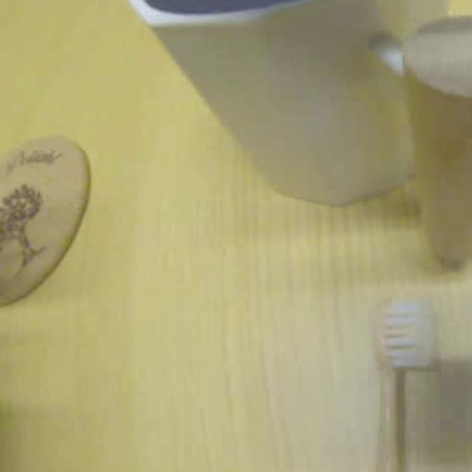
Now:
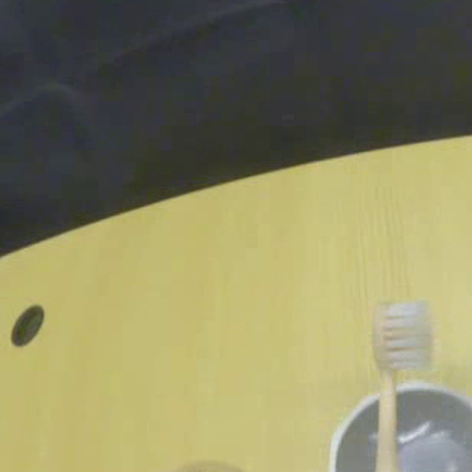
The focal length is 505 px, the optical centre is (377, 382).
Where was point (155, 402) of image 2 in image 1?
[0, 108]
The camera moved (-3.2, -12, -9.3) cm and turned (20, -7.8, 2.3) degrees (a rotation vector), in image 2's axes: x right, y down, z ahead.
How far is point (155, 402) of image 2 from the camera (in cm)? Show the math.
In image 1: (0, 108)
Lens distortion: too large to triangulate
Depth by eye ≈ 38.2 cm
